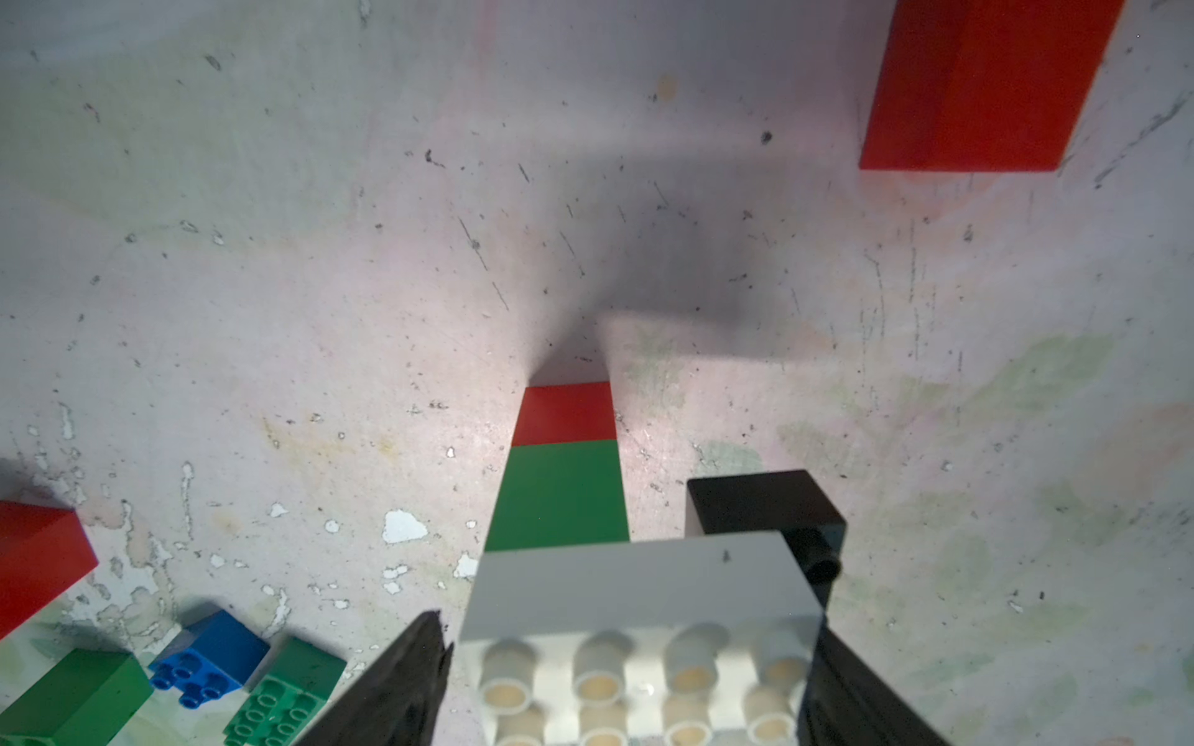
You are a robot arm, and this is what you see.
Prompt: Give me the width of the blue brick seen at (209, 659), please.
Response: 4.1 centimetres

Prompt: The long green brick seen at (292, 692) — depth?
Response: 21.0 centimetres

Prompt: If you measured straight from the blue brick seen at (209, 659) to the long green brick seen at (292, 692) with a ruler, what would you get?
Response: 4.1 centimetres

